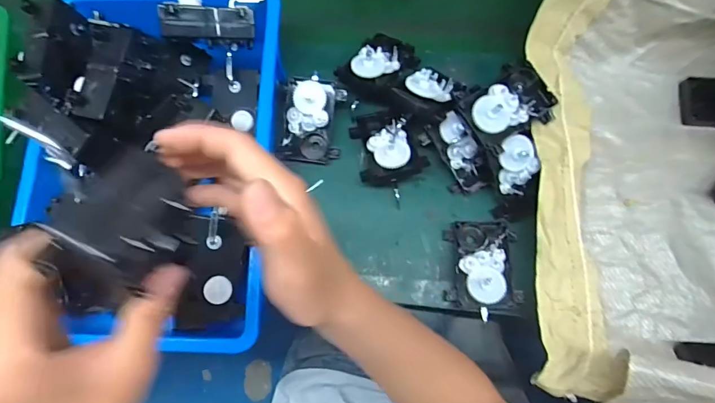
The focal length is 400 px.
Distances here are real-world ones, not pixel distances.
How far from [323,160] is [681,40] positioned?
459mm

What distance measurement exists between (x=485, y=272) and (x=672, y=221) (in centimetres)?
25.3

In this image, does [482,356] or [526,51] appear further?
[482,356]

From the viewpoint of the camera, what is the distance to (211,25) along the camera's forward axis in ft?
1.467

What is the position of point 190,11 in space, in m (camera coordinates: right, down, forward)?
(-0.183, -0.208, 0.438)

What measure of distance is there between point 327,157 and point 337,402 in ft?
1.018

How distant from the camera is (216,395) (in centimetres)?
113.6

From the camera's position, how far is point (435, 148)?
1.649 feet

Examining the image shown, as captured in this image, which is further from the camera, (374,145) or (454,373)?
(374,145)

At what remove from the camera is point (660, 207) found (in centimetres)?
50.9

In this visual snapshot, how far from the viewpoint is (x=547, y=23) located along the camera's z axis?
0.497m

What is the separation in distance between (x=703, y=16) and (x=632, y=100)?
0.358ft

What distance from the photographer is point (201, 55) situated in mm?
518

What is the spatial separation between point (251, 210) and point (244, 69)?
1.221ft

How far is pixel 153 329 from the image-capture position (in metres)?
0.226

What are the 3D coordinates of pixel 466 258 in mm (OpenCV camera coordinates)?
(124, 65, 465)

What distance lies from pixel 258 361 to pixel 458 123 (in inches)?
37.44

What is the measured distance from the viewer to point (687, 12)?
484mm

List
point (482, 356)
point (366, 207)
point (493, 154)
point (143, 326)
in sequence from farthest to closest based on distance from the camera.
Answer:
1. point (482, 356)
2. point (366, 207)
3. point (493, 154)
4. point (143, 326)

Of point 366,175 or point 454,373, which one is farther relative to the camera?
point 366,175

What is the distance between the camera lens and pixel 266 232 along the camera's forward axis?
19.2cm

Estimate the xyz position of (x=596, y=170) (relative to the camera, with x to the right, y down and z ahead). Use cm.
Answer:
(29.4, -3.8, 50.8)

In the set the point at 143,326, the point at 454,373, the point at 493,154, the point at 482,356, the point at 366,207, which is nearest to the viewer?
the point at 143,326
